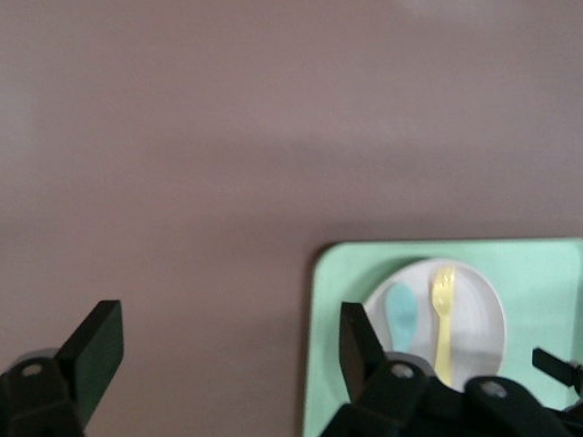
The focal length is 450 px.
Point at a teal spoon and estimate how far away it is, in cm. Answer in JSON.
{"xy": [399, 304], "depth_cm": 47.1}
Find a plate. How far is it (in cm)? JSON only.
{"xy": [479, 324], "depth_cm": 50.9}
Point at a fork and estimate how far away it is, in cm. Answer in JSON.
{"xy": [443, 283], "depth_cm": 48.7}
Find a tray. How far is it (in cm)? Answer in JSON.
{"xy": [540, 278], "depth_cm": 54.6}
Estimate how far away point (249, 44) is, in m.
0.43
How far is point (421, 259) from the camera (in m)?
0.49
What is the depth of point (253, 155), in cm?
43.5
